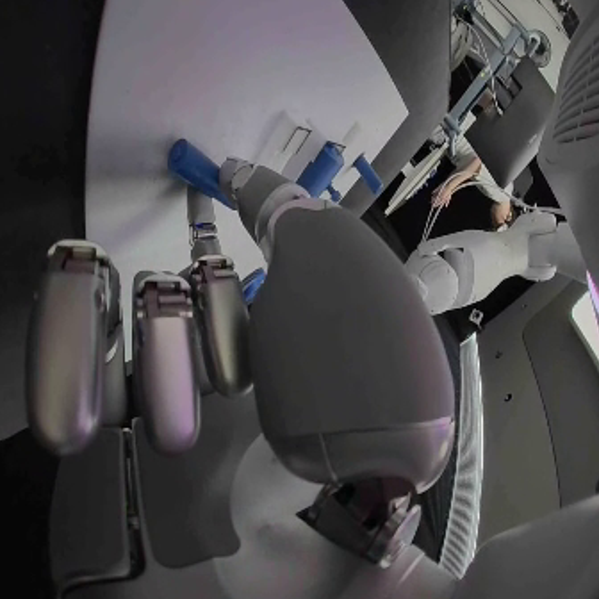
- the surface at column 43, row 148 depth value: 1.8 inches
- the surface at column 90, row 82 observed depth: 1.8 inches
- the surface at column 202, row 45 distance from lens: 2.5 inches
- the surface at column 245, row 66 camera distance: 3.4 inches
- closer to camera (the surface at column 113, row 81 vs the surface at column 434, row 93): the surface at column 113, row 81
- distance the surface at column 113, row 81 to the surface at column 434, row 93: 18.2 inches
